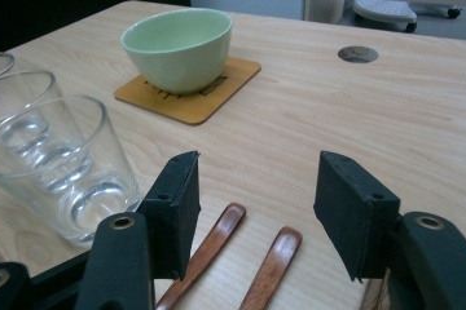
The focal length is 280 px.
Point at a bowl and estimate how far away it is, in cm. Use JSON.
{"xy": [181, 40], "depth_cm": 36.1}
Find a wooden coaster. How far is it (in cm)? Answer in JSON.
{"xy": [190, 109], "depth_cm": 30.5}
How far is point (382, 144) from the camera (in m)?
0.24
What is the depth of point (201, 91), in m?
0.33
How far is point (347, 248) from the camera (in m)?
0.08
